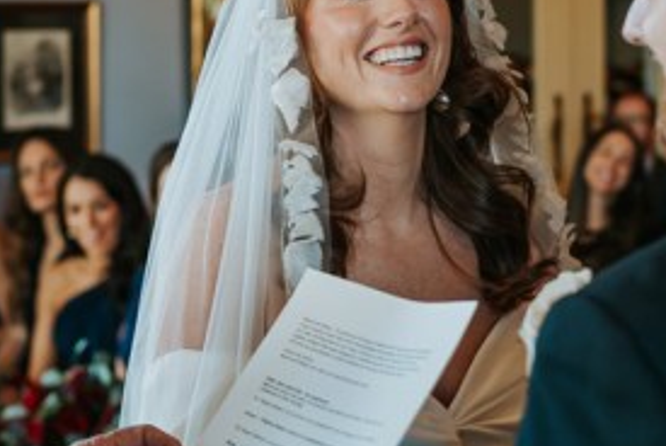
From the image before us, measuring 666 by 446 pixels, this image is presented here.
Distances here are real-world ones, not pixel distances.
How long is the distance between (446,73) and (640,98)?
4.67m

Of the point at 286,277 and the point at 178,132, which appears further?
the point at 178,132

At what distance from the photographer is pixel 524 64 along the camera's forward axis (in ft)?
26.7

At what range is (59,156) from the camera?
5.89m

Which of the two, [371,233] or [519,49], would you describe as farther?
[519,49]

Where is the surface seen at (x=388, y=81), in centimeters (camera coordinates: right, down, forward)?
(10, -25, 257)

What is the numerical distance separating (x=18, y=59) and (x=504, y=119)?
3.82 meters

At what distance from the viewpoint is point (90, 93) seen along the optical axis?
6.42 metres

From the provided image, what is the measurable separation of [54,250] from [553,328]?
448 centimetres

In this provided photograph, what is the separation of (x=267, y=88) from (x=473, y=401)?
68 cm

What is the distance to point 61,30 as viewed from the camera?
20.7 feet

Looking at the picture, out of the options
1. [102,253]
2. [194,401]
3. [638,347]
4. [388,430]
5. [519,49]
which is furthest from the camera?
[519,49]

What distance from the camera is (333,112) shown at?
2.69 metres

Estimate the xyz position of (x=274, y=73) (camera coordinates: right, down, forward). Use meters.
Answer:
(-0.10, -0.27, 2.63)

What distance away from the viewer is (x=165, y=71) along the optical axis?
259 inches

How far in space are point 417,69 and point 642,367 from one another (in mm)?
1426

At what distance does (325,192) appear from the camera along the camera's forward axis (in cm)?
261

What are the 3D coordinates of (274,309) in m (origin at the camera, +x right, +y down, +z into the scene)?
(-0.10, 0.15, 2.55)

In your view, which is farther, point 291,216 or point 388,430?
point 291,216

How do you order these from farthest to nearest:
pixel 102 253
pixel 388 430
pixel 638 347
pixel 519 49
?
pixel 519 49 > pixel 102 253 > pixel 388 430 > pixel 638 347

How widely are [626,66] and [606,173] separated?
2280 millimetres

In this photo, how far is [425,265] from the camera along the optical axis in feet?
8.67

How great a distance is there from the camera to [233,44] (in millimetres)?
2741
